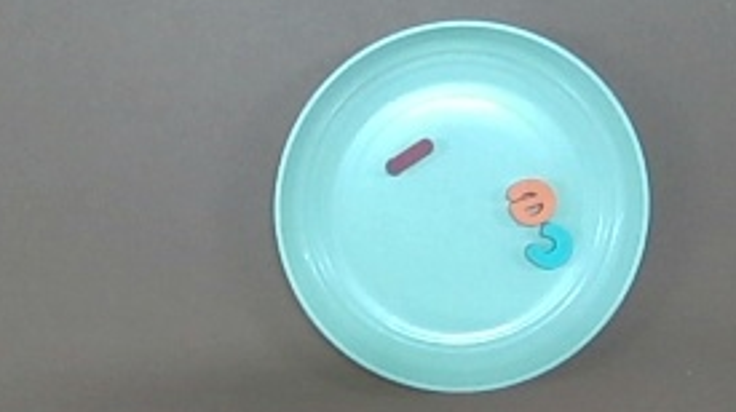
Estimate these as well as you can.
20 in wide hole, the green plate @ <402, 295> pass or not yes
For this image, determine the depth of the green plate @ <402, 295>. Looks like 57.4 cm.
